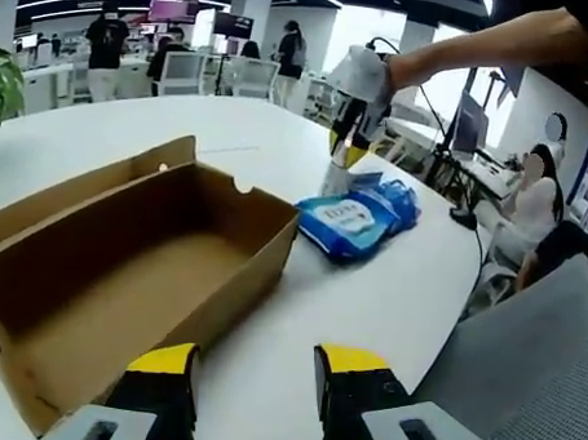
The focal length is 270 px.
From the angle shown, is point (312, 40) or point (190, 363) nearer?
point (190, 363)

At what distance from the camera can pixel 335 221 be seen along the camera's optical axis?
395 millimetres

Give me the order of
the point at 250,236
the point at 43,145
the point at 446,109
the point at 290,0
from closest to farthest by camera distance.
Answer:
the point at 250,236 → the point at 43,145 → the point at 446,109 → the point at 290,0

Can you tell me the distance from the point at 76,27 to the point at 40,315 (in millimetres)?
6679

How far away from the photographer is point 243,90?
3.026 metres

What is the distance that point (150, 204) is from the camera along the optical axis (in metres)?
0.278

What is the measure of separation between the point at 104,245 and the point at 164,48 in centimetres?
274.3

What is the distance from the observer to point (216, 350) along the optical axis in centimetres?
22.1

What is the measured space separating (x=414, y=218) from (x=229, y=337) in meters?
0.423

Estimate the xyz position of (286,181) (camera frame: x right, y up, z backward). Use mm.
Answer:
(-15, 77, -542)

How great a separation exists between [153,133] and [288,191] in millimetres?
390

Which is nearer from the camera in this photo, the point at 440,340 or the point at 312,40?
the point at 440,340

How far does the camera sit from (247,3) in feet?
15.639

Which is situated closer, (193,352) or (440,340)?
(193,352)

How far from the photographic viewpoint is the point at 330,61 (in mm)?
5039

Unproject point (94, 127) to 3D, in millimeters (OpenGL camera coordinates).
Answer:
(-533, 263, -568)

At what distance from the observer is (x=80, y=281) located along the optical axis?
217 millimetres

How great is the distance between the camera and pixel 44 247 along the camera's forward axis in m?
0.165

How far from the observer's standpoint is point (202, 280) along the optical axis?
0.279 m

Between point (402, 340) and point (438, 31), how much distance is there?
547.1 cm

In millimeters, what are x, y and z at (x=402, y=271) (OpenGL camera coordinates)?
(170, -78, -396)

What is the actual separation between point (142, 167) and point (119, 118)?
1.449 feet

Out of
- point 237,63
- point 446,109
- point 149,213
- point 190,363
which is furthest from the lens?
point 446,109
